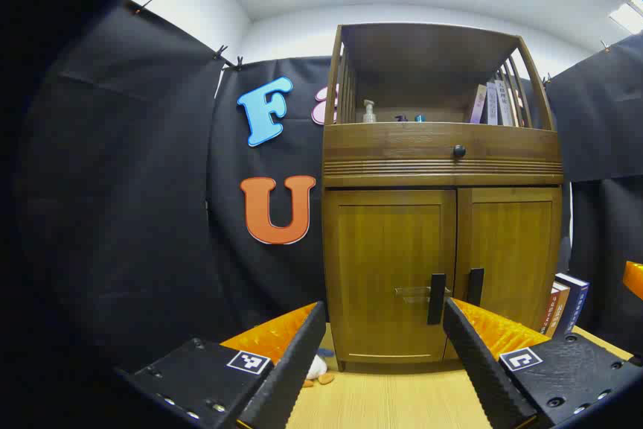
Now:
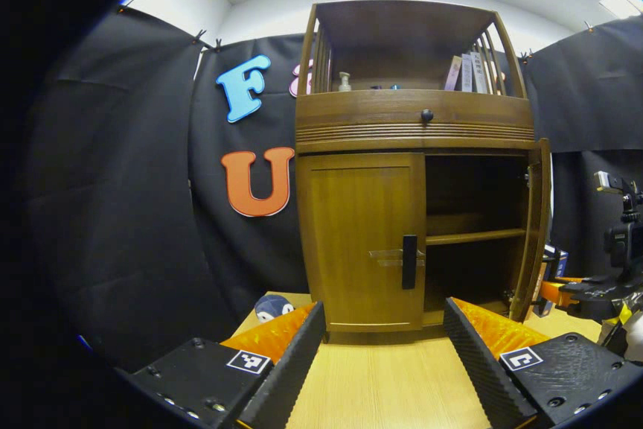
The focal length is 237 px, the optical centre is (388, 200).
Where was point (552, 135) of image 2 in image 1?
[572, 163]
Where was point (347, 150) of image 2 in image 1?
[377, 185]
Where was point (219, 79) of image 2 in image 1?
[241, 99]
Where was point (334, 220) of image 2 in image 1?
[361, 257]
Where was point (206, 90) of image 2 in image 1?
[227, 110]
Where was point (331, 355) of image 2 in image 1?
[347, 383]
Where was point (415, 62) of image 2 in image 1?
[439, 91]
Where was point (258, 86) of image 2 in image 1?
[280, 110]
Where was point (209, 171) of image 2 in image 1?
[227, 195]
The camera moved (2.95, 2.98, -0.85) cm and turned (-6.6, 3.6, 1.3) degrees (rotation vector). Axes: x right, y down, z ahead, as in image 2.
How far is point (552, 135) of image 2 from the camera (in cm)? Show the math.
In image 1: (572, 163)
Lens distortion: too large to triangulate
Depth by eye: about 97.0 cm
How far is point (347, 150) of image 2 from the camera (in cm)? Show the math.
In image 1: (377, 185)
Lens distortion: too large to triangulate
Depth by eye: about 45.6 cm
